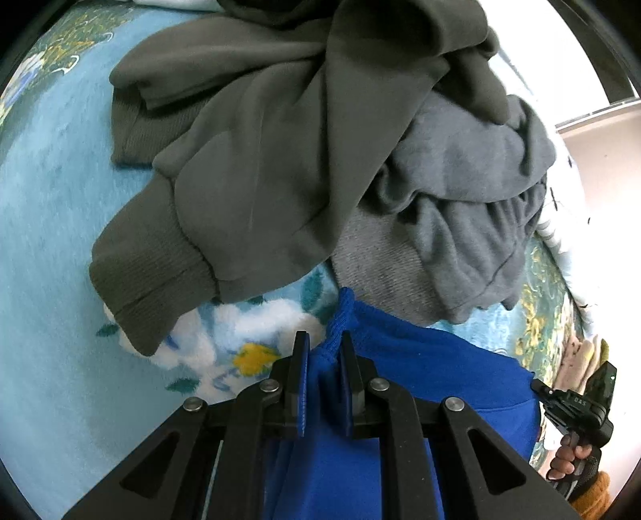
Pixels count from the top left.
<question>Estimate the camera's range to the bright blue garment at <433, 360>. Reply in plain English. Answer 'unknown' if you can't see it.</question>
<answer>The distance from the camera to the bright blue garment at <433, 360> is 14.4 cm.</answer>
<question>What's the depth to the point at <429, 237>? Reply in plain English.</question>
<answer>The estimated depth of the point at <429, 237> from the camera is 13.2 cm.</answer>
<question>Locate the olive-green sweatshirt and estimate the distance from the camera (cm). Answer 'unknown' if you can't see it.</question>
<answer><261, 159>, 10.2 cm</answer>
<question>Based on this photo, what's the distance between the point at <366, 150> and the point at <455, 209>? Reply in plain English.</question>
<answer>Measured point to point, the point at <366, 150> and the point at <455, 209> are 7.9 cm apart.</answer>
